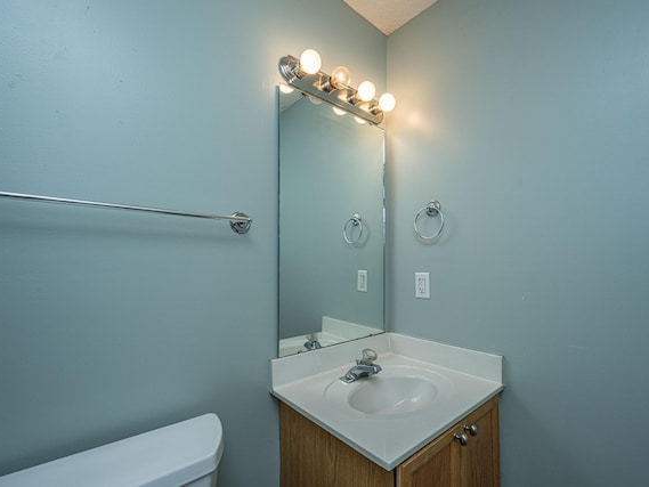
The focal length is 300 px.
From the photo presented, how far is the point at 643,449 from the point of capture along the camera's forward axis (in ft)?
2.69

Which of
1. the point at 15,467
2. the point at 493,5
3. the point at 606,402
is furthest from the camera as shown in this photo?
the point at 493,5

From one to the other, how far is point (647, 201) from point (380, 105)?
1.07m

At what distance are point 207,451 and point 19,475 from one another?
0.37 metres

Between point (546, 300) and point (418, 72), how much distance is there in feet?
3.84

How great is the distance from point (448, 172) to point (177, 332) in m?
1.21

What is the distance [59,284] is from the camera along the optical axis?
2.54 ft

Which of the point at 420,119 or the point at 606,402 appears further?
the point at 420,119

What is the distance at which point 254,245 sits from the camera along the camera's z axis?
110 cm

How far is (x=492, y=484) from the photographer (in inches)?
41.8

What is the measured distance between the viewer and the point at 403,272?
4.80ft

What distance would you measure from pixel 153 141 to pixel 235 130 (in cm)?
27

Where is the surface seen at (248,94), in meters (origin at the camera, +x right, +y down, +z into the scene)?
(-0.28, -0.55, 1.11)

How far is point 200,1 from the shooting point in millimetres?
1008

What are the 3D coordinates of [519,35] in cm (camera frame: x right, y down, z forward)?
(75, -80, 110)

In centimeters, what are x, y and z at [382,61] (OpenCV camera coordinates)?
(32, -97, 157)

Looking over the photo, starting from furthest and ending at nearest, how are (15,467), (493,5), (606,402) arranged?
(493,5) → (606,402) → (15,467)

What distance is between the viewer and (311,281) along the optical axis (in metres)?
1.28

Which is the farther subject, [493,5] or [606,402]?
[493,5]

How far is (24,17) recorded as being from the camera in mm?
755

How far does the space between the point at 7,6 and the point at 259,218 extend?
30.8 inches

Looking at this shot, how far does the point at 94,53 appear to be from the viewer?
83 cm
